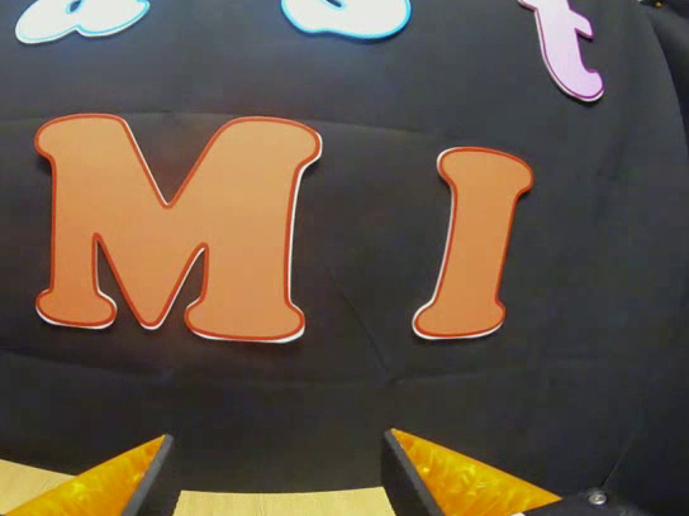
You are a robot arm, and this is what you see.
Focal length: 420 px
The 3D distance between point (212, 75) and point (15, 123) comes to 262 mm.
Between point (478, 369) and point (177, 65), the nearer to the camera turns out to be point (177, 65).
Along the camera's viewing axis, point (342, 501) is 613 mm out.
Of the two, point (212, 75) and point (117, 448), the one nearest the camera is point (212, 75).
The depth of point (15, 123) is 354 mm.
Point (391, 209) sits 499 mm from the camera.
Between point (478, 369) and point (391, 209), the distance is 328 mm.
